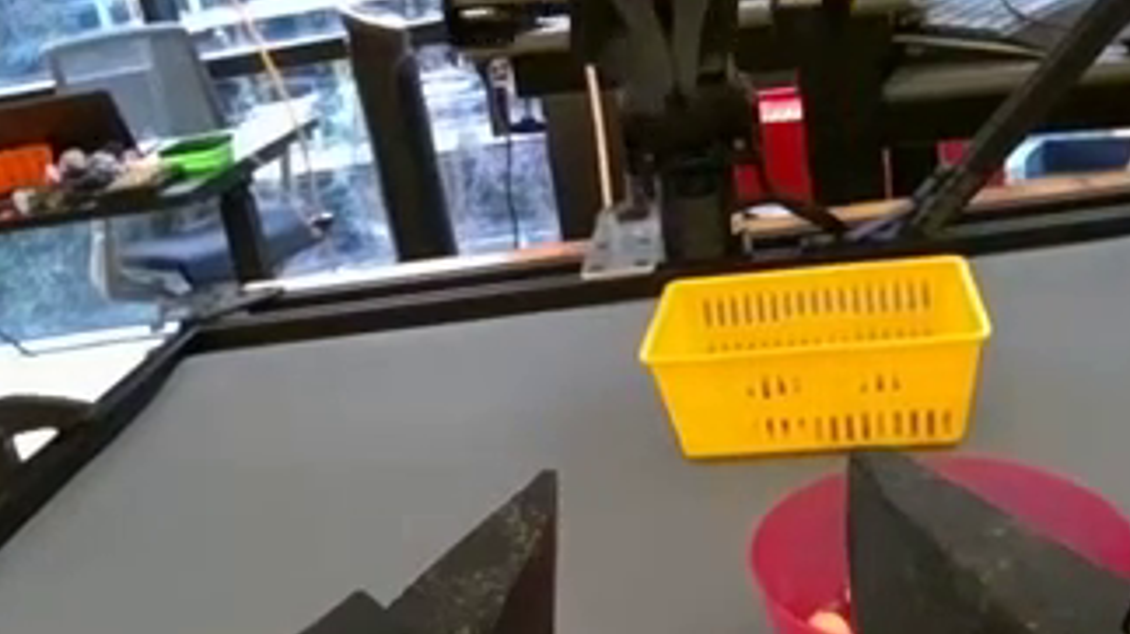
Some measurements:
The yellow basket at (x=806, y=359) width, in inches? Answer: 5.7
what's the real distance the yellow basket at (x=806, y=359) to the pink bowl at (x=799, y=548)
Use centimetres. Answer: 12.1
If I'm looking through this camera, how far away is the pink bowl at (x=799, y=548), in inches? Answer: 15.9
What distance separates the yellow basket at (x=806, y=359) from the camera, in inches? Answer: 19.8
